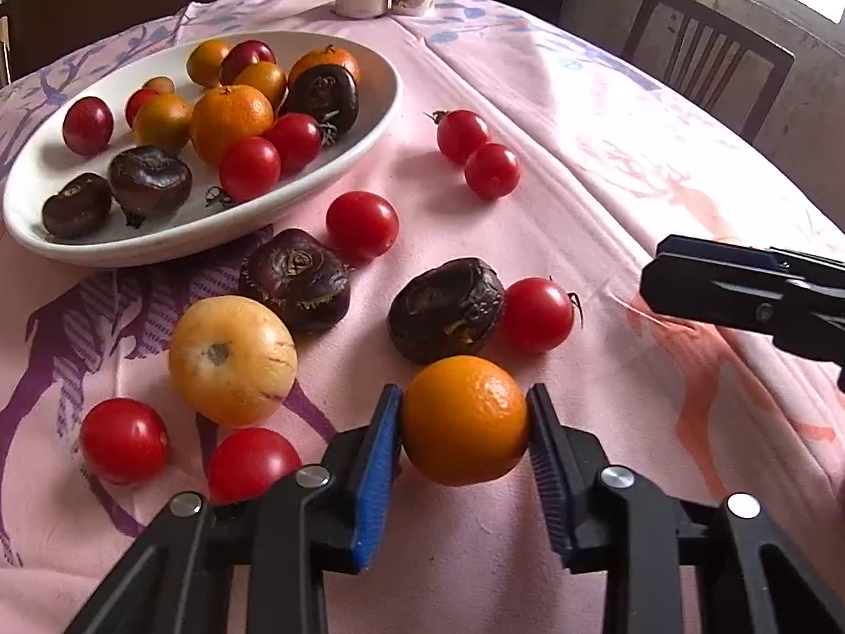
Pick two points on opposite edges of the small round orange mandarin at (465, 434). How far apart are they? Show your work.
Real size ≈ 3.5 cm
Edges: (458, 355), (470, 485)
Size in pixels = √((470 − 458)² + (485 − 355)²) = 131 px
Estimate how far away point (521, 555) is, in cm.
11.2
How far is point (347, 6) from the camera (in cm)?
40.7
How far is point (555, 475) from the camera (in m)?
0.084
